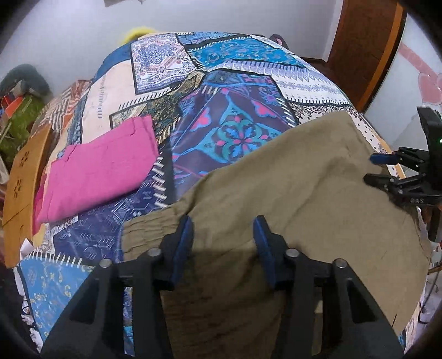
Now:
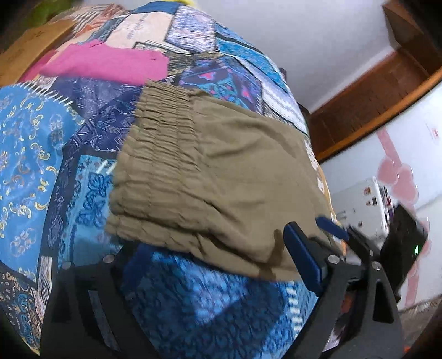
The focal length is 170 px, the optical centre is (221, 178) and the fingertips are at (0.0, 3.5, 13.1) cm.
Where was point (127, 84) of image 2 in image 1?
[119, 199]
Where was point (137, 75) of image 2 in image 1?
[125, 175]
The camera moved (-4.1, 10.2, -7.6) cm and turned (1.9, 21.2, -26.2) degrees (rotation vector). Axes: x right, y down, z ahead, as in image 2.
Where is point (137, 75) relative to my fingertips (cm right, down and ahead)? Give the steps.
Match in image 1: (125, 175)
Lens distortion: too large to triangulate
Estimated depth: about 22.3 cm
Right of the camera: about -14.1 cm
Down from the camera: about -17.3 cm
From the fingertips = (right, down, depth) - fingertips = (-14.1, -17.3, 22.3) - (0.0, 3.5, 13.1) = (-14.1, -20.8, 9.2) cm
Between the fingers? no
